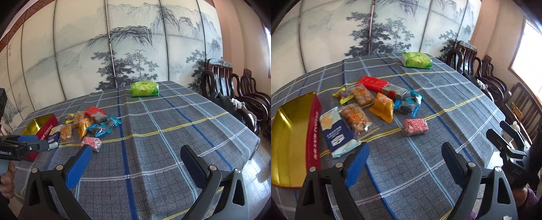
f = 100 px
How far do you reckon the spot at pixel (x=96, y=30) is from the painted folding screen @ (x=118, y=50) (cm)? 26.4
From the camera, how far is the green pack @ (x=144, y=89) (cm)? 48.2
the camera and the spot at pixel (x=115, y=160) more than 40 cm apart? No
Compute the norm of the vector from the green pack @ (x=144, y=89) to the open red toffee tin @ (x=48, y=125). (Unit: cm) 45.7
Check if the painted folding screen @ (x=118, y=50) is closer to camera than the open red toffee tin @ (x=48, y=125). No
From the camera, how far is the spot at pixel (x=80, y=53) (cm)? 63.8
